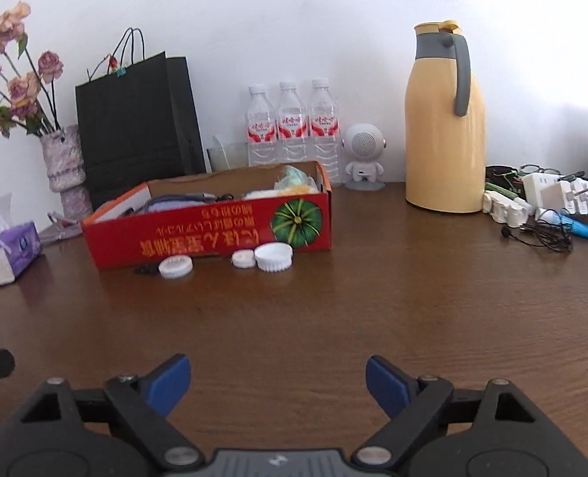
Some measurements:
Is point [179, 427] in excess of 8 cm from the lens?
yes

Going by depth from the camera, is point [335, 59] the nearer one relative to point [493, 228]?
no

Please determine how far apart point [335, 59] and point [212, 135] are. (Unit: centimeters)
31.6

Tell me the distance from the viewpoint to point [398, 397]. (Unit: centimeters)
9.4

Which is more close to camera, point [212, 135] or point [160, 243]?
point [160, 243]

What's the camera's distance to point [389, 122] (centimeters)?
65.5

